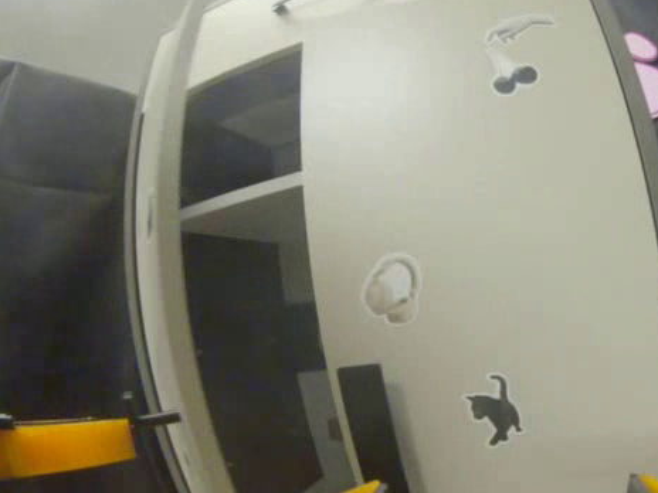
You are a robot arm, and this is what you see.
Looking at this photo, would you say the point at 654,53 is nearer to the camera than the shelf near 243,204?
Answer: no
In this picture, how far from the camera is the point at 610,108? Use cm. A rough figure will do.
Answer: 26 cm
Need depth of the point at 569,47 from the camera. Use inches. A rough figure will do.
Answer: 11 in
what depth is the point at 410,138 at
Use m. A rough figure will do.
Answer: 0.31 m
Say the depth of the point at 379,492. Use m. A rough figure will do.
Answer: 0.13 m
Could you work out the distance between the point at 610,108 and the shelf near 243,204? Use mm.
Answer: 389 mm
